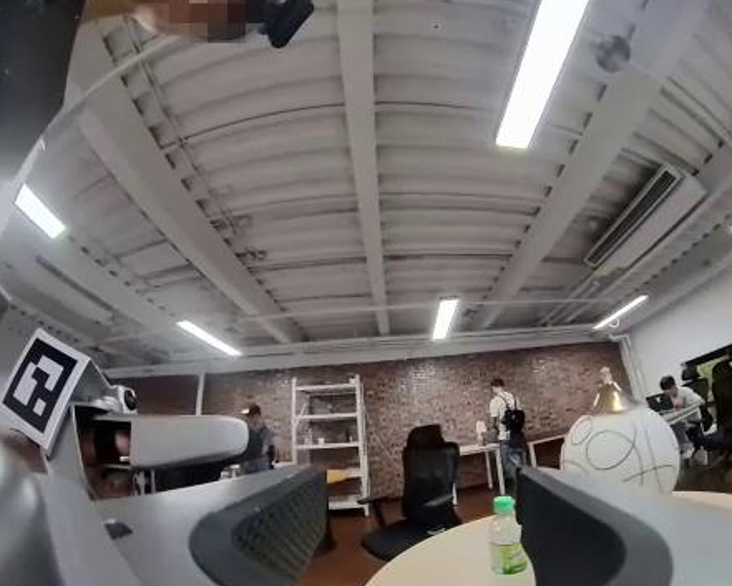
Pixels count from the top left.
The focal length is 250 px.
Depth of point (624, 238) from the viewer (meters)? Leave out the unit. 1.89
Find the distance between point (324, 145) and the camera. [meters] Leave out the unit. 1.85
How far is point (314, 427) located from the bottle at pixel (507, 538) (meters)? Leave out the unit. 4.38
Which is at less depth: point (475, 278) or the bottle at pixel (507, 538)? bottle at pixel (507, 538)
